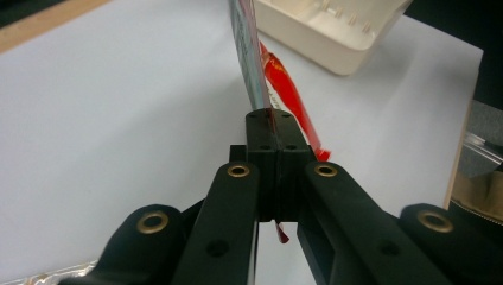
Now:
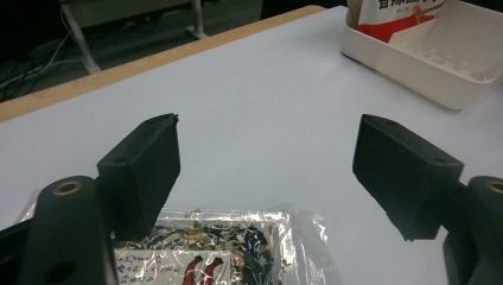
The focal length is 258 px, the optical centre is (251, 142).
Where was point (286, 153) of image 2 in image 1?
[160, 164]
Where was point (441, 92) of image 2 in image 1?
[328, 58]
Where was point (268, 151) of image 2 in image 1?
[138, 165]
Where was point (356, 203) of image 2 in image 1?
hidden
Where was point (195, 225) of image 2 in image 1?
out of view
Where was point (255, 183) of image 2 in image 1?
[122, 213]
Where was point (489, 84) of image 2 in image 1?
[367, 50]
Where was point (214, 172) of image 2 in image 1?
[69, 210]
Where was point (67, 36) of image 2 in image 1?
out of view
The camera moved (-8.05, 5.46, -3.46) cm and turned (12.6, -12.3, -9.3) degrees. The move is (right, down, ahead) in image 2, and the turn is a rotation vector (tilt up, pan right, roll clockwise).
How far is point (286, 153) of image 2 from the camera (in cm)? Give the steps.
Match in image 1: (160, 164)
Lens distortion: small
Corrected for the turn = (160, 164) rotated by (-12.6, 12.3, 9.3) degrees = (210, 210)
Shift in x = 210 - 286 = -76 px
Pixels from centre = 210 - 251 = -41 px
Depth = (focal length × move right - pixels from centre × move ahead) / shift = (258 × (-8.05) - (-41) × (-3.46)) / (-76) = (-2076.9 - 141.86) / (-76) = -2218.76 / (-76) = 29.2 cm
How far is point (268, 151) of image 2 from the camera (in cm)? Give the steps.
Match in image 1: (138, 165)
Lens distortion: small
Corrected for the turn = (138, 165) rotated by (-12.6, 12.3, 9.3) degrees = (190, 207)
Shift in x = 190 - 268 = -78 px
Pixels from centre = 190 - 251 = -61 px
Depth = (focal length × move right - pixels from centre × move ahead) / shift = (258 × (-8.05) - (-61) × (-3.46)) / (-78) = (-2076.9 - 211.06) / (-78) = -2287.96 / (-78) = 29.3 cm
